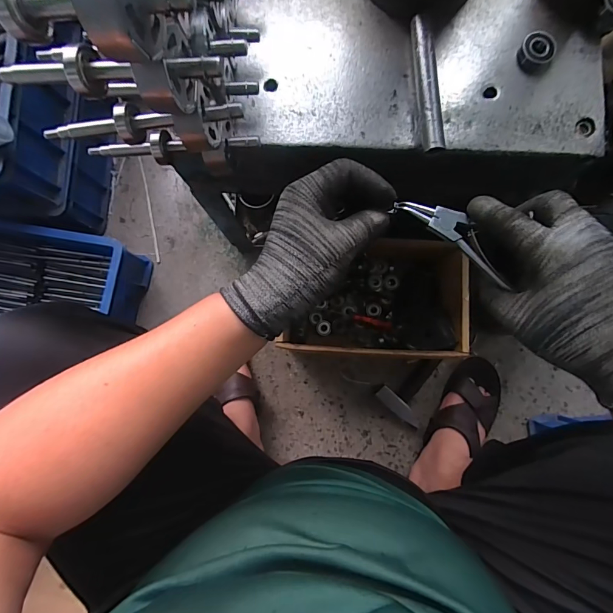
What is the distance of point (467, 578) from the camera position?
1.000 ft

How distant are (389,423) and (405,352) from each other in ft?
0.834

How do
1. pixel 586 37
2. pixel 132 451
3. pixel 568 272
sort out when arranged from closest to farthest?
pixel 568 272 → pixel 132 451 → pixel 586 37

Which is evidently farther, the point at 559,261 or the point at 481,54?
the point at 481,54

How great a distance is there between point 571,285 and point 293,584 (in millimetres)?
270

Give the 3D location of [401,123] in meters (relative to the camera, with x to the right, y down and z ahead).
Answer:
(0.097, -0.186, 0.375)

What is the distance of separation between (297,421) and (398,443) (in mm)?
218

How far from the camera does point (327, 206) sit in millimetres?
294

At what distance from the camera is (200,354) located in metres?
0.281

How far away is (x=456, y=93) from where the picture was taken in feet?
1.243

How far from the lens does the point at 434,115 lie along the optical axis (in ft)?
1.172

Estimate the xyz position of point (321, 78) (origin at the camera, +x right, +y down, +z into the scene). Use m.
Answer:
(0.015, -0.234, 0.380)

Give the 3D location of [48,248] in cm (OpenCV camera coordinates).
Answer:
(-50.4, -11.3, 74.7)

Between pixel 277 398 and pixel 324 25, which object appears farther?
pixel 277 398

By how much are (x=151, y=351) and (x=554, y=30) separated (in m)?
0.505

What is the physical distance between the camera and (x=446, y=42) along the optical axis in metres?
0.383

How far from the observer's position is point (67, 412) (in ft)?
0.858

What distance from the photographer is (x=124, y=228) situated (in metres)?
0.832

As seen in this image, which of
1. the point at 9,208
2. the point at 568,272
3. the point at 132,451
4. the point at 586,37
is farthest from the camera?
the point at 9,208

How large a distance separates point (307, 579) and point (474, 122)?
1.401ft

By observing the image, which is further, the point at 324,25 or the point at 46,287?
the point at 46,287

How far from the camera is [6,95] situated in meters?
0.559

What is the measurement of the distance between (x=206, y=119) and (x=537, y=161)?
32.7 centimetres
